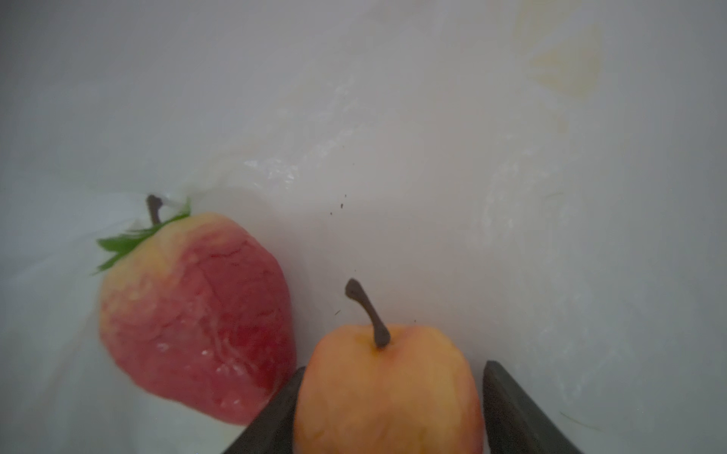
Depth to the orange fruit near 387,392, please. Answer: 6.7 centimeters
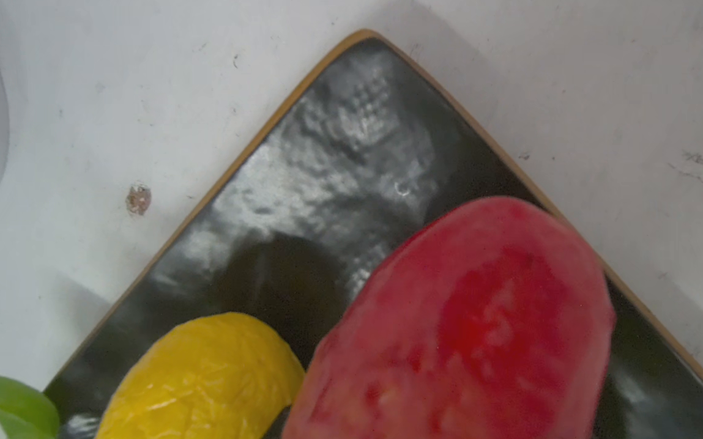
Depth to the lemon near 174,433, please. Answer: 10.7 centimeters
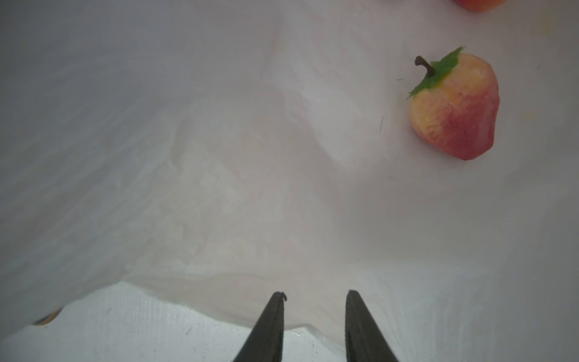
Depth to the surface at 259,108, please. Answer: 18.0 centimeters
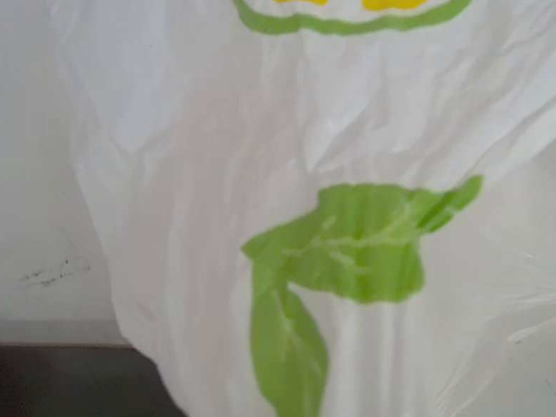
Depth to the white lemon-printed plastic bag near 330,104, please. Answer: 11.4 centimeters
